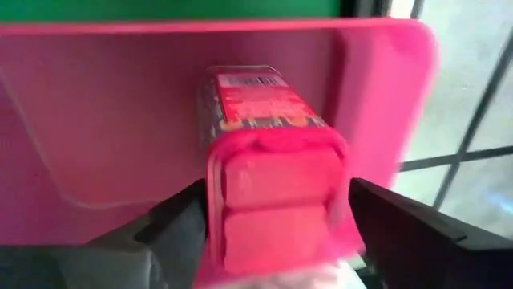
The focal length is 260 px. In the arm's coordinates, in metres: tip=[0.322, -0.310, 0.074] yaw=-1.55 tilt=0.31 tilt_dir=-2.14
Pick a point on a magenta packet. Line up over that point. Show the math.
Magenta packet: pixel (268, 160)
Going straight down, the gripper lands at: (284, 189)
Gap right in the picture ~ -0.012 m
Gap up in the picture ~ 0.027 m
Picture right, in the arm's axes = (cos(yaw), sin(yaw)) = (cos(-1.55), sin(-1.55)) = (0.021, -1.000)
Picture up, in the arm's axes = (-sin(yaw), cos(yaw)) = (1.000, 0.021)
Move = gap right * picture right + gap up * picture up = -0.012 * (0.021, -1.000) + 0.027 * (1.000, 0.021) = (0.027, 0.013) m
Goal = tip + move = (0.322, -0.310) + (0.027, 0.013) = (0.349, -0.297) m
Length of the move = sqrt(0.027**2 + 0.013**2) = 0.030 m
Lined up before the move (within 0.02 m)? 0.030 >= 0.02, so no
